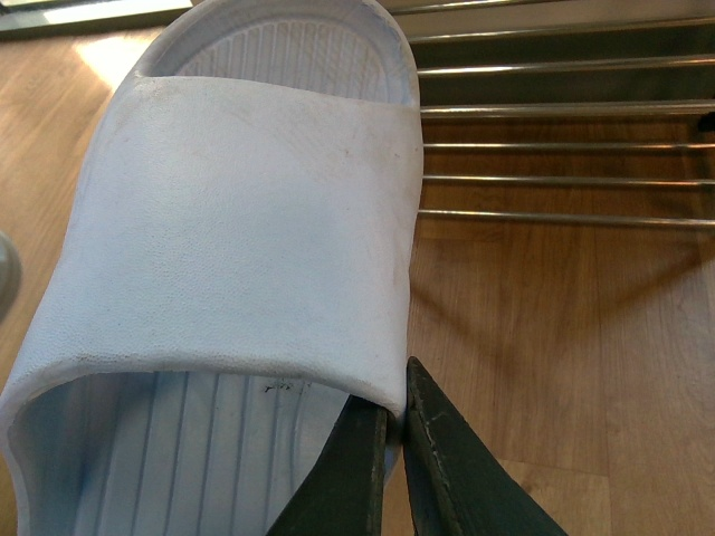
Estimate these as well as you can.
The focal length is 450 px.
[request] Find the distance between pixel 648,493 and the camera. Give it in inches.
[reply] 15.0
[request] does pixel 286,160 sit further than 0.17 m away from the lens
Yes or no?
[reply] No.
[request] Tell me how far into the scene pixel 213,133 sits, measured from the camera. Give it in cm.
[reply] 9.4
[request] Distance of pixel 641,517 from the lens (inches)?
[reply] 14.7
